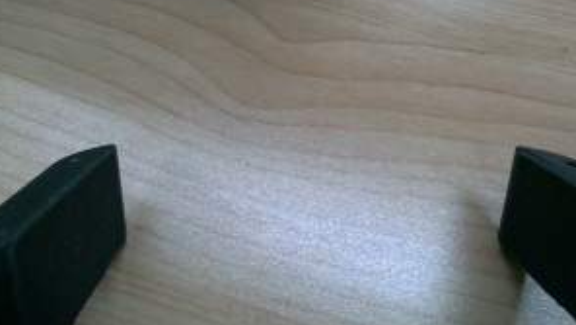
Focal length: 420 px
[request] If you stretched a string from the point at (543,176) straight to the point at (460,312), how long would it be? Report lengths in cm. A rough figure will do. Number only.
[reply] 4
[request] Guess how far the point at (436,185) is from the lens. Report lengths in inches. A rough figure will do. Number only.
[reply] 5
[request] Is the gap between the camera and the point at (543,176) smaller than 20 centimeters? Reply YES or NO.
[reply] YES
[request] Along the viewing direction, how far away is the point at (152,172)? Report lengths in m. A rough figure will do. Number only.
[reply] 0.12
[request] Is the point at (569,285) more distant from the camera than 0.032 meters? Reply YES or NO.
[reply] YES
